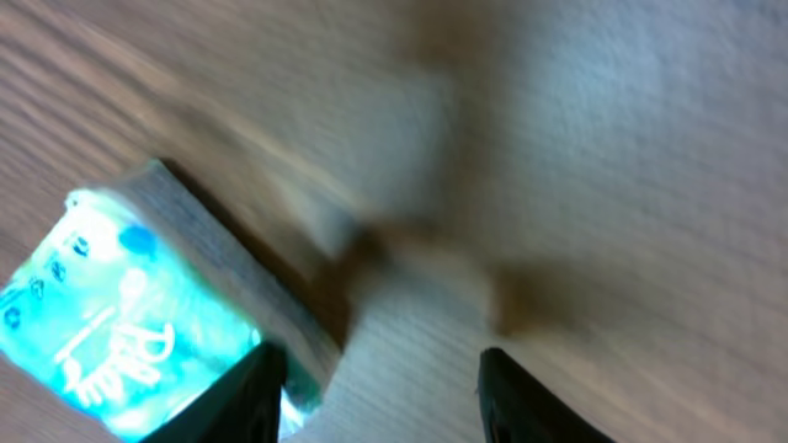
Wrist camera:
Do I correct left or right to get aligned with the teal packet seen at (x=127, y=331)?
Left
